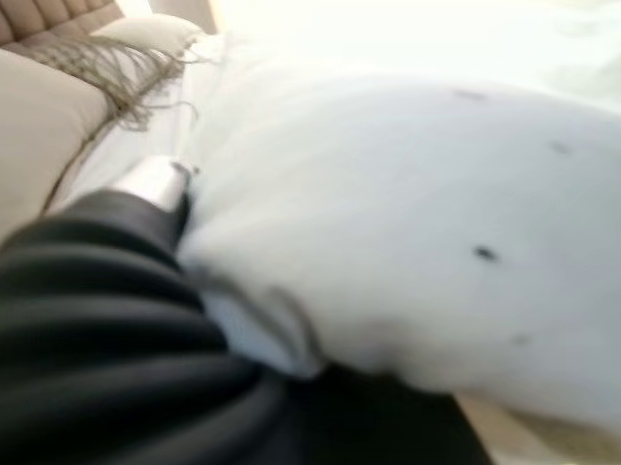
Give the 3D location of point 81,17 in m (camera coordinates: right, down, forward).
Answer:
(-0.926, -0.873, 1.129)

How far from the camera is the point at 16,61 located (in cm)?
63.6

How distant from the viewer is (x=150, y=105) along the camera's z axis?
0.774 meters

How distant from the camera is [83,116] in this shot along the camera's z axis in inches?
25.01

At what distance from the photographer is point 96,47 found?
773 millimetres

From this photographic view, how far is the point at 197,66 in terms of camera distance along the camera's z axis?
0.998 metres

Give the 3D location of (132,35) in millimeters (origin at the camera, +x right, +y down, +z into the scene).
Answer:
(-614, -681, 986)

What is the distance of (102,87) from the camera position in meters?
0.727

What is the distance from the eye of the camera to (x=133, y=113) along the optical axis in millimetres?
734

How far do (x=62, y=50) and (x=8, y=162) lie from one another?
508 millimetres

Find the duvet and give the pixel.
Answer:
(409, 224)

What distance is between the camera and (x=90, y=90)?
2.272 ft
